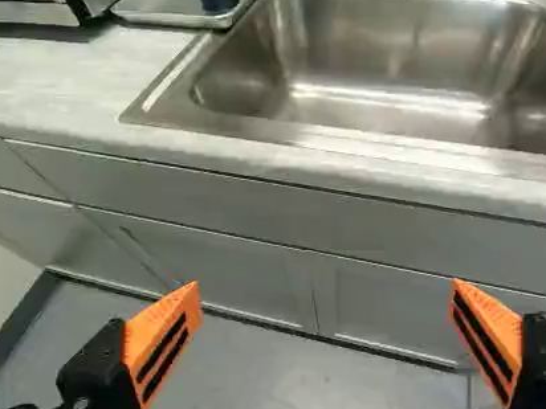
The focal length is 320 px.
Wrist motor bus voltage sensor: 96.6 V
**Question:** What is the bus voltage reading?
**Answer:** 96.6 V

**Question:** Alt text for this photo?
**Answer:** An open gripper with orange fingers in front of grey cabinets, below a pale countertop with a metal sink.

**Question:** What's the z-distance of the spot at column 143, row 4 from the camera in centimeters? Digits only.
**Answer:** 62.3

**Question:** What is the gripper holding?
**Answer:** The gripper isn't holding anything; its orange fingers are open and empty.

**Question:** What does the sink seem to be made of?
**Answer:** It looks like brushed stainless steel.

**Question:** How much more depth does the stainless-steel sink at column 418, row 60 have than the pale tabletop at column 44, row 88 in centimeters? Digits only.
**Answer:** 12.1

**Question:** Can you see whether the spot at pixel column 265, row 139 or the spot at pixel column 61, row 15 is farther from the camera?
**Answer:** spot at pixel column 61, row 15

